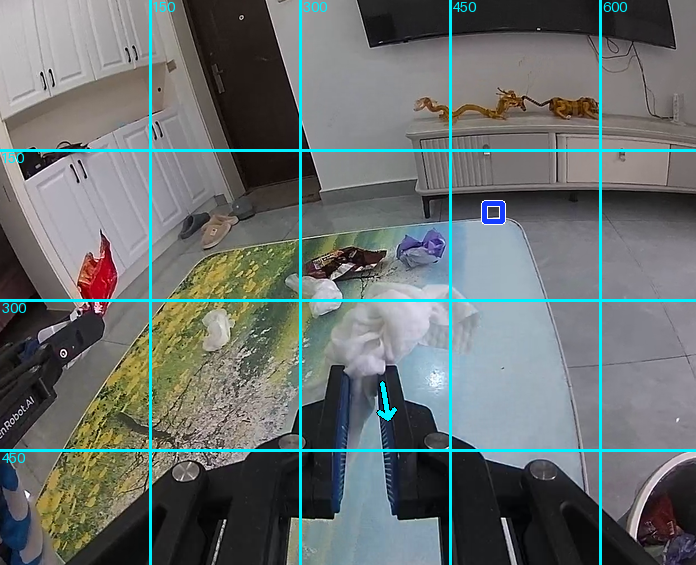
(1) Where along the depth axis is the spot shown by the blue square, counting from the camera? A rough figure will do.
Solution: About 58 inches
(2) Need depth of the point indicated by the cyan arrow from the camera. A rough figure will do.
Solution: About 4 inches
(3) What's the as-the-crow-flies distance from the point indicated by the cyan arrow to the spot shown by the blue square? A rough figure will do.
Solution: About 61 inches
